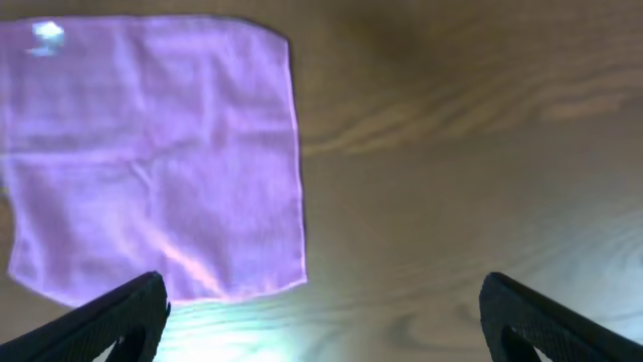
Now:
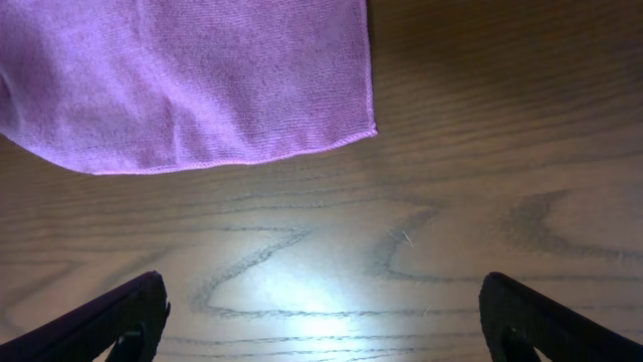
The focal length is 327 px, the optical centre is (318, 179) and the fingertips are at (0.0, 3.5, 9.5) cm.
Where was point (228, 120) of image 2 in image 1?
[210, 273]
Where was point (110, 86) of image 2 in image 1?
[118, 244]
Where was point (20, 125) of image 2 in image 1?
[38, 274]
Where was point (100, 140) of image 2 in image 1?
[108, 285]
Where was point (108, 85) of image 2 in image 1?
[117, 243]
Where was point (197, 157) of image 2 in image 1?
[185, 296]
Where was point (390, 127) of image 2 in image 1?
[315, 277]
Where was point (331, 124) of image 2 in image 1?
[279, 277]
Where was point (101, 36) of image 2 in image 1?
[118, 212]
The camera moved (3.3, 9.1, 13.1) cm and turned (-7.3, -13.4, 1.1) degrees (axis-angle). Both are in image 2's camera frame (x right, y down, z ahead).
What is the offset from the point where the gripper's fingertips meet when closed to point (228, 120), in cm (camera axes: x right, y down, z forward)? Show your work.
Same point in image 1: (210, 273)
Lens distortion: small
With the camera's turn undone = (210, 273) rotated by (7.3, 13.4, -1.1) degrees = (293, 227)
Shift in y = 227 − 120 = 107 px
Pixels from centre = 227 − 179 = 48 px
Depth = (focal length × move down − pixels from centre × move ahead) ÷ shift = (327 × 9.1 − 48 × 13.1) ÷ 107 = (2975.7 − 628.8) ÷ 107 = 2346.9 ÷ 107 = 21.9 cm
Right of the camera = (x − centre x) × depth ÷ focal length = (228 − 318) × 21.9 ÷ 327 = -6.0 cm
Down from the camera = (y − centre y) × depth ÷ focal length = (120 − 179) × 21.9 ÷ 327 = -4.0 cm
Offset = (right, down, depth) − fingertips = (-6.0, -4.0, 21.9) − (0.0, 3.5, 9.5) = (-6.0, -7.5, 12.4) cm
Between the fingers? no
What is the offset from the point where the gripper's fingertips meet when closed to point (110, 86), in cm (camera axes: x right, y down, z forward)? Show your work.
Same point in image 1: (118, 244)
Lens distortion: small
With the camera's turn undone = (118, 244) rotated by (7.3, 13.4, -1.1) degrees = (214, 200)
Shift in y = 200 − 86 = 114 px
Pixels from centre = 200 − 179 = 21 px
Depth = (focal length × move down − pixels from centre × move ahead) ÷ shift = (327 × 9.1 − 21 × 13.1) ÷ 114 = (2975.7 − 275.1) ÷ 114 = 2700.6 ÷ 114 = 23.7 cm
Right of the camera ≈ -15.3 cm
Down from the camera ≈ -6.8 cm
Offset = (right, down, depth) − fingertips = (-15.3, -6.8, 23.7) − (0.0, 3.5, 9.5) = (-15.3, -10.3, 14.2) cm
Between the fingers? no
